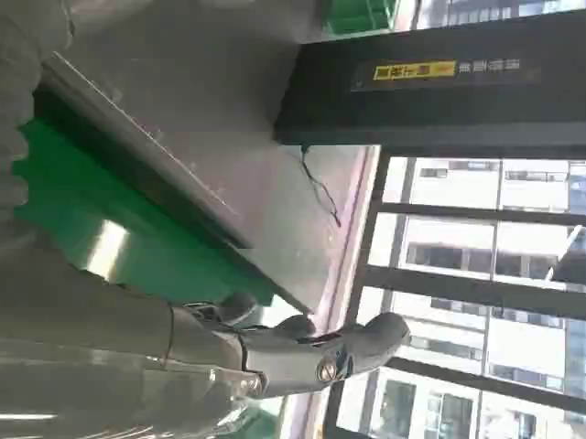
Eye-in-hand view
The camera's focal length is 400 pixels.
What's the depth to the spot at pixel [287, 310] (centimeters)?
71.8 centimeters from the camera.

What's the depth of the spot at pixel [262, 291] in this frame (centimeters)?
Estimated at 64.5 centimeters.

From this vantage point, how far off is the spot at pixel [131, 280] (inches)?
Close to 16.9 inches.

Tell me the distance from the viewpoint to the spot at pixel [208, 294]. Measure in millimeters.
Approximately 546 millimeters.

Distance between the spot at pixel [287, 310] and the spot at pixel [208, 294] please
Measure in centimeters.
Around 21.1 centimeters.

